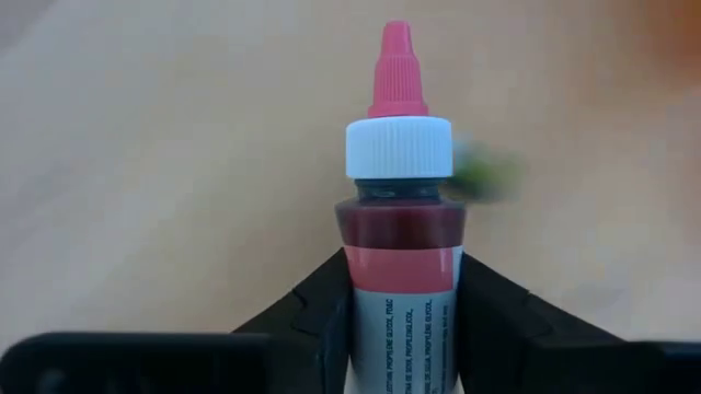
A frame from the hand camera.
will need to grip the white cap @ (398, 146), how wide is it It's about 14 mm across.
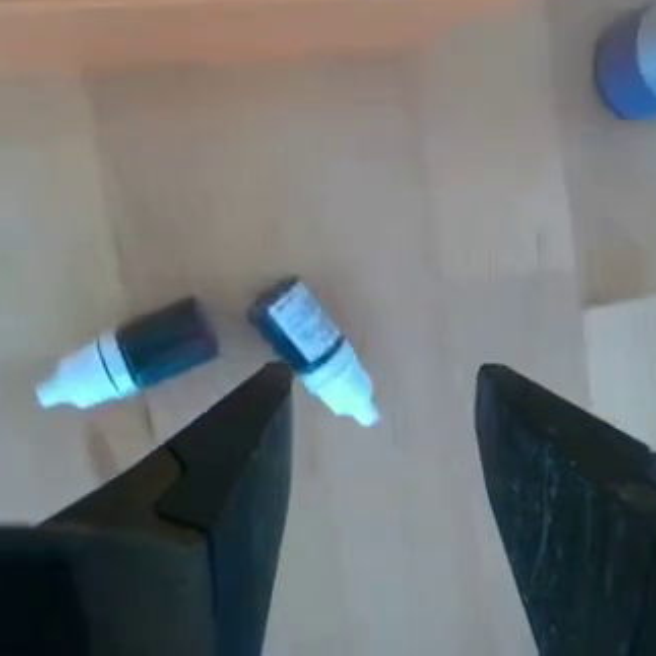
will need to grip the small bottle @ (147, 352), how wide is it It's about 17 mm across.
